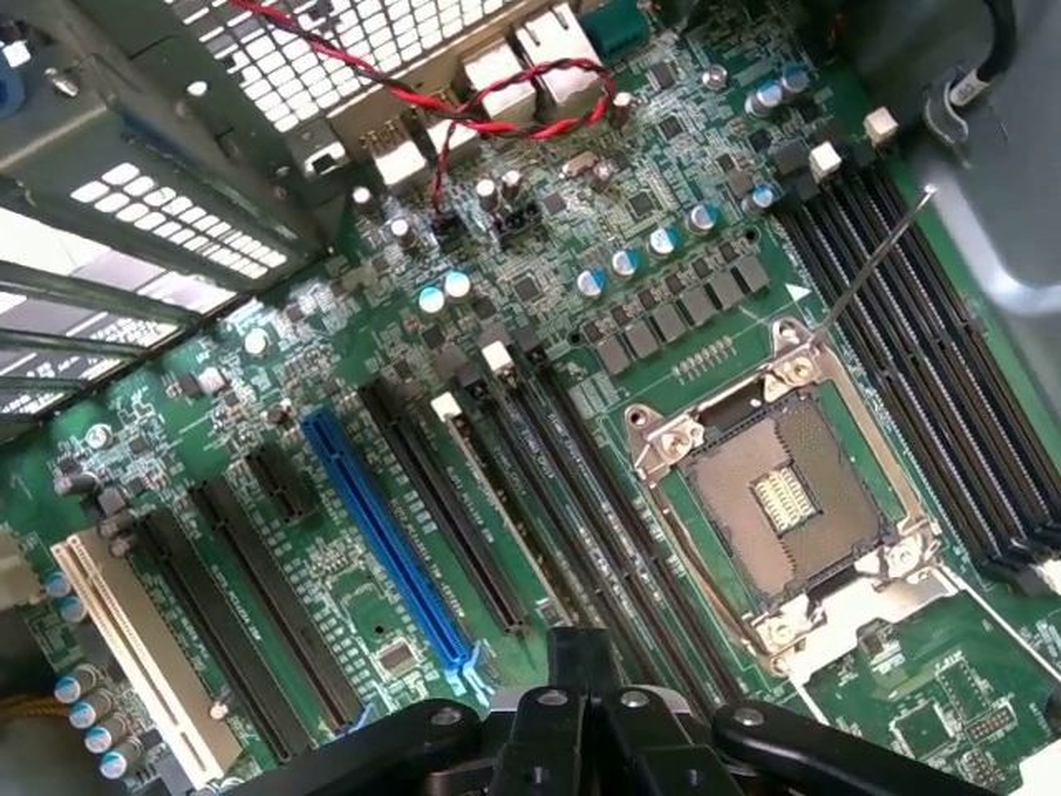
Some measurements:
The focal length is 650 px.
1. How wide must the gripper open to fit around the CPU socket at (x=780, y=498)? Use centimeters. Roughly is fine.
8 cm wide.
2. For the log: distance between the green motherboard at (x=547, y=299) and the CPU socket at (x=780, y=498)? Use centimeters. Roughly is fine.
Estimated: 10 cm.
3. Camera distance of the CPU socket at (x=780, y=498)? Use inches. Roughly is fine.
It's 8 in away.
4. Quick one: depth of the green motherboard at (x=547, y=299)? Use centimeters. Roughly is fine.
21 cm from the camera.
